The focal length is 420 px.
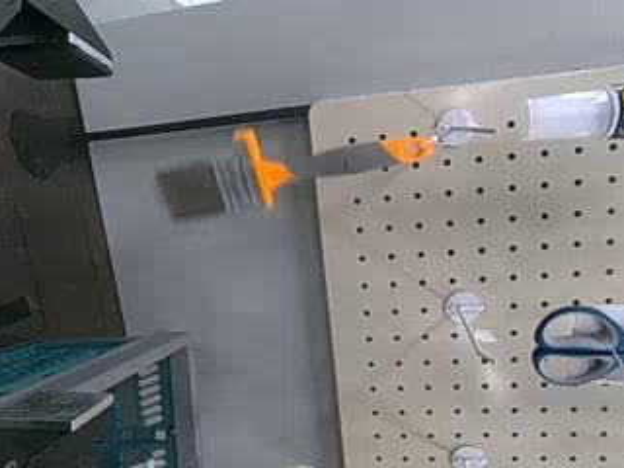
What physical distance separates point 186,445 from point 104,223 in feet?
0.893

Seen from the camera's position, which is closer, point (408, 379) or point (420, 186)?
point (420, 186)

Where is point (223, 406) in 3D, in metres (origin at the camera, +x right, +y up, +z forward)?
(-0.109, -0.213, 0.520)

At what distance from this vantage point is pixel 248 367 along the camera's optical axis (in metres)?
0.503

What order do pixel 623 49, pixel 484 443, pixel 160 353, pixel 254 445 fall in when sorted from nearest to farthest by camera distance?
pixel 160 353
pixel 623 49
pixel 484 443
pixel 254 445

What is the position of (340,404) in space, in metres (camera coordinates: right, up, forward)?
(0.031, -0.187, 0.460)

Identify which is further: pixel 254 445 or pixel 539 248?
pixel 254 445

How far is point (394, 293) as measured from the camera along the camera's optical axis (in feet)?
1.401

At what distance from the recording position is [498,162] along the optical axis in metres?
0.387

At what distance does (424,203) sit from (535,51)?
174 mm

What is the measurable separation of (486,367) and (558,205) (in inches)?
6.93

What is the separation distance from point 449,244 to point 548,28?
0.717ft

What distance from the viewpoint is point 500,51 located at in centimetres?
39.4

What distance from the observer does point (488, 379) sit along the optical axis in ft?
1.409

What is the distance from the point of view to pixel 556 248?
1.292 ft

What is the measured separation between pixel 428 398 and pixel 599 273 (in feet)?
0.687

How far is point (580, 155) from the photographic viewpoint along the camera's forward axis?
0.375 m

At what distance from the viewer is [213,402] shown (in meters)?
0.521

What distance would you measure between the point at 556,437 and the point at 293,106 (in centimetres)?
44.0

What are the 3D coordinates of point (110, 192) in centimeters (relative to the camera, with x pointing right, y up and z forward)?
(-23.0, 4.8, 48.5)

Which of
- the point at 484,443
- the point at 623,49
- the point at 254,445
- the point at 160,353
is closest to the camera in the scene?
the point at 160,353

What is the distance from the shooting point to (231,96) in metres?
0.440

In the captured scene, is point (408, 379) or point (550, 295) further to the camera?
point (408, 379)
